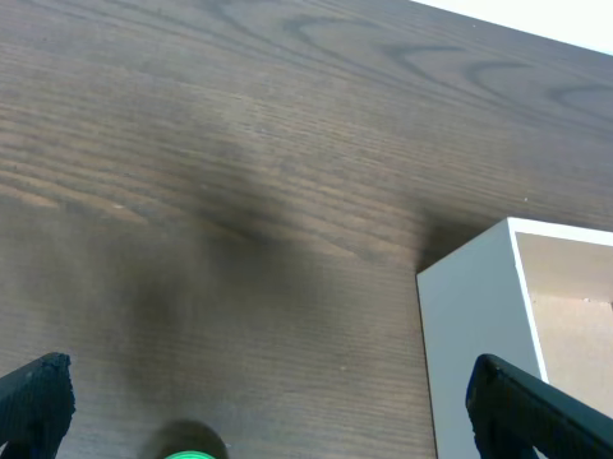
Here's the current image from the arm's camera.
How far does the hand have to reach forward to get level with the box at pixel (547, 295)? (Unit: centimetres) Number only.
21.3
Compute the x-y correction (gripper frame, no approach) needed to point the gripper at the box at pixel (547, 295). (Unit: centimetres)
right by 23.4 and down by 12.7
